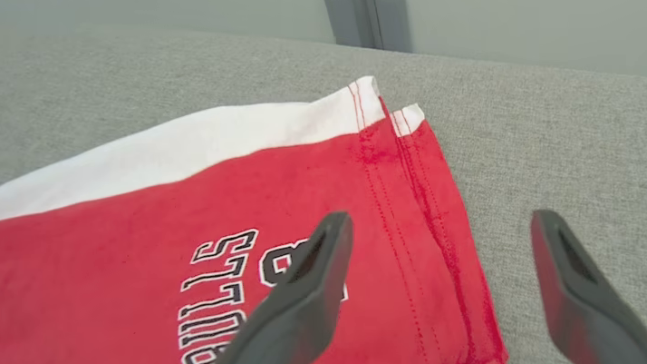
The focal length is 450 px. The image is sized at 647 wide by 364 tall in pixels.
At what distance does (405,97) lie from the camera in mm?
262

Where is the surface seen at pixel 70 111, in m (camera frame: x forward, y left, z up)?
(0.315, 0.154, 0.044)

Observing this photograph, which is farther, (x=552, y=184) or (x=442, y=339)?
(x=552, y=184)

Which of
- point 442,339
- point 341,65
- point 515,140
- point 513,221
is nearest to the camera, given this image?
point 442,339

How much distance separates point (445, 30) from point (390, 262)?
1.629ft

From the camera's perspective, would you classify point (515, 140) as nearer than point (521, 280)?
No

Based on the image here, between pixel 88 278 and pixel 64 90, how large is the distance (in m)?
0.176

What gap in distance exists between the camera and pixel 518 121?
0.234m

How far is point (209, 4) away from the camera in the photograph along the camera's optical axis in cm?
72.4

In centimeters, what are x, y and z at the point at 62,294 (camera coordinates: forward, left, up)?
(20.2, 10.3, -4.5)

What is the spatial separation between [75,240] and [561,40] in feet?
1.799

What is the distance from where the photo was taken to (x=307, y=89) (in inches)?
11.28

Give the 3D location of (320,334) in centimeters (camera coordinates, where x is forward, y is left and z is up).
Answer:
(8.7, 0.0, -2.9)

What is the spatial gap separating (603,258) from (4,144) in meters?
0.339

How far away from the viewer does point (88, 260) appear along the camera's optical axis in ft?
0.695

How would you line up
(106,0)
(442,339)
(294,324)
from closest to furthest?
(294,324)
(442,339)
(106,0)

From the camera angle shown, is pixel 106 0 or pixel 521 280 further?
pixel 106 0

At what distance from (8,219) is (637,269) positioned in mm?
282

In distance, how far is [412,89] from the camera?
26.6 cm

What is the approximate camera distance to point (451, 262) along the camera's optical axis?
17.7 centimetres

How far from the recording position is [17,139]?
1.010 ft

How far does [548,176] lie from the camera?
0.671 feet

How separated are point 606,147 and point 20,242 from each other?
27.9cm
